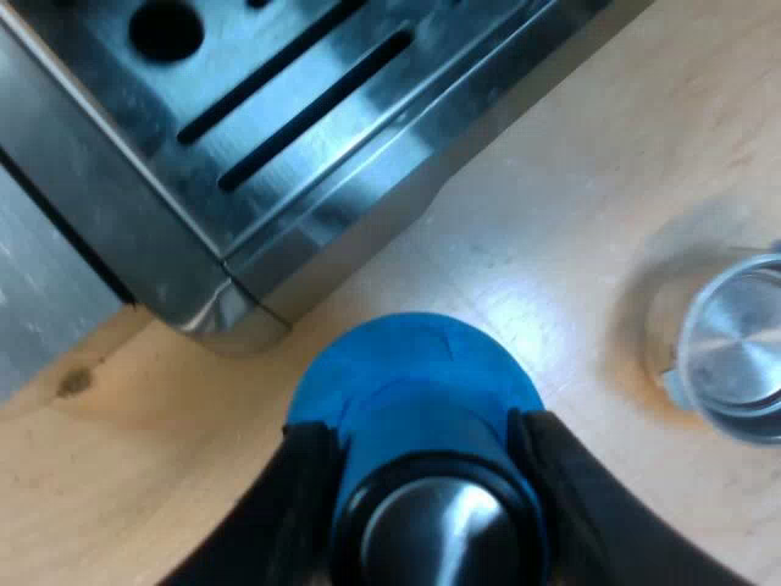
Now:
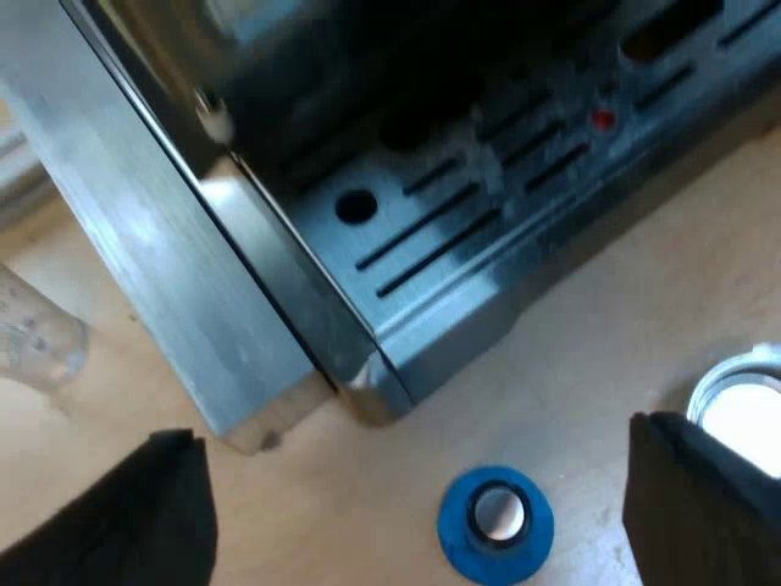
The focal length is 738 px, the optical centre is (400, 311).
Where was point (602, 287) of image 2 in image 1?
[546, 129]
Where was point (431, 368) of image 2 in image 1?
[314, 285]
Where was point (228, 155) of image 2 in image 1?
out of view
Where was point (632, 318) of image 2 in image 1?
[586, 173]
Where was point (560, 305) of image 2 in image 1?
[489, 159]
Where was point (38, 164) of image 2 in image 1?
out of view
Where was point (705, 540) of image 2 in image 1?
on the gripper
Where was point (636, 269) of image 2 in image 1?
[593, 99]
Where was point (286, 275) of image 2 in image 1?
[54, 151]
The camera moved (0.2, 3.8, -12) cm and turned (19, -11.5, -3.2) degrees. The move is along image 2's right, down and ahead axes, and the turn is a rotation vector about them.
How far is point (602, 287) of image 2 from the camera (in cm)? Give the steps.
Match in image 1: (546, 129)
Lens distortion: small
Corrected for the turn = (546, 129) rotated by (-19, 11.5, 3.2) degrees = (708, 388)
Shift in x = 708 − 602 = 106 px
Pixels from centre = 708 − 400 = 308 px
Depth = (focal length × move right − pixels from centre × move ahead) / shift = (738 × 0.2 − 308 × (-12)) / 106 = (147.6 − (-3696)) / 106 = 3843.6 / 106 = 36.3 cm
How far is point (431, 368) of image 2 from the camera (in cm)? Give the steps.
Match in image 1: (314, 285)
Lens distortion: small
Corrected for the turn = (314, 285) rotated by (-19, 11.5, 3.2) degrees = (458, 536)
Shift in y = 536 − 368 = 168 px
Pixels from centre = 536 − 311 = 225 px
Depth = (focal length × move down − pixels from centre × move ahead) / shift = (738 × 3.8 − 225 × (-12)) / 168 = (2804.4 − (-2700)) / 168 = 5504.4 / 168 = 32.8 cm
